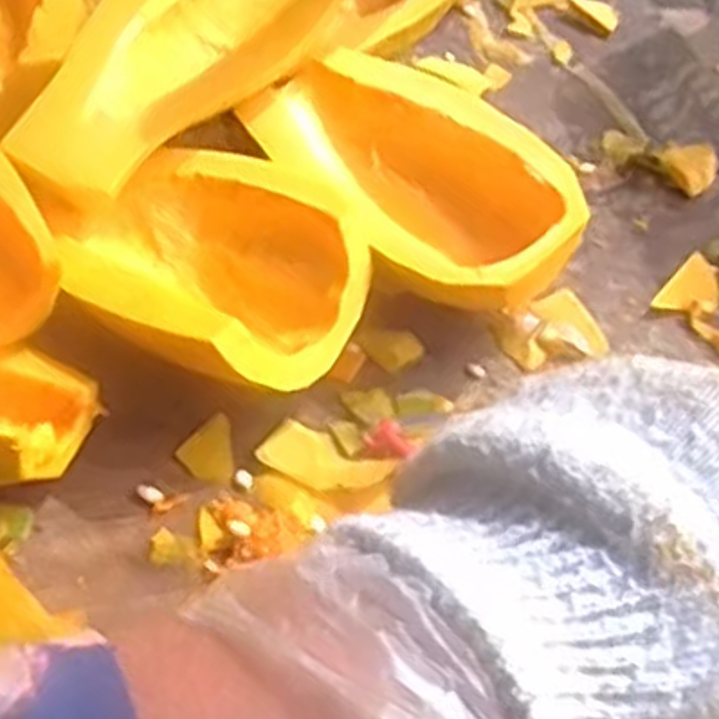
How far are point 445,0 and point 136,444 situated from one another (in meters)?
0.356

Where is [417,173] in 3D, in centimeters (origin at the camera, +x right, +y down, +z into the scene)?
(3.3, -10.5, 62.6)

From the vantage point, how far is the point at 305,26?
24.65 inches

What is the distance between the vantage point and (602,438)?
0.725 ft

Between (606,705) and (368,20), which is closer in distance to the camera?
(606,705)

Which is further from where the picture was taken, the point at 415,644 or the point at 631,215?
the point at 631,215

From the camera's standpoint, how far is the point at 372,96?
63.7 centimetres

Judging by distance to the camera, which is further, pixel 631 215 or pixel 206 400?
pixel 631 215

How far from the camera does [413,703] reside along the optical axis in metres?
0.186

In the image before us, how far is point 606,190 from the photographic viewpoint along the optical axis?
66.7cm

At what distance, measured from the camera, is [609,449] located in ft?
0.716

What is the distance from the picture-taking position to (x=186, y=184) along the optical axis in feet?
1.952

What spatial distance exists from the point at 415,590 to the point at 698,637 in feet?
0.175

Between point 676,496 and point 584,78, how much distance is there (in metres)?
0.576

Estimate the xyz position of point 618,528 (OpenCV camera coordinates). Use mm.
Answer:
(49, 32, 208)

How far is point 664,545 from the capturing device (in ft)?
0.671

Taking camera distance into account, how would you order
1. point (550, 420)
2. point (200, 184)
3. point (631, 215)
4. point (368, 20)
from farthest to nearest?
point (368, 20) → point (631, 215) → point (200, 184) → point (550, 420)

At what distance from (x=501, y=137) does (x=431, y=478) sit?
386 millimetres

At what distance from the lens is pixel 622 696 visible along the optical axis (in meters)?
0.200

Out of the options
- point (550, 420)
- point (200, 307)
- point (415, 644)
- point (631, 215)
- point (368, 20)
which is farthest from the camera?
point (368, 20)

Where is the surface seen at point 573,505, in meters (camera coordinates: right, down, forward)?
(0.041, 0.028, 0.212)

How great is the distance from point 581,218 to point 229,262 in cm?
18.1

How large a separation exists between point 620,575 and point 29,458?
0.323 meters
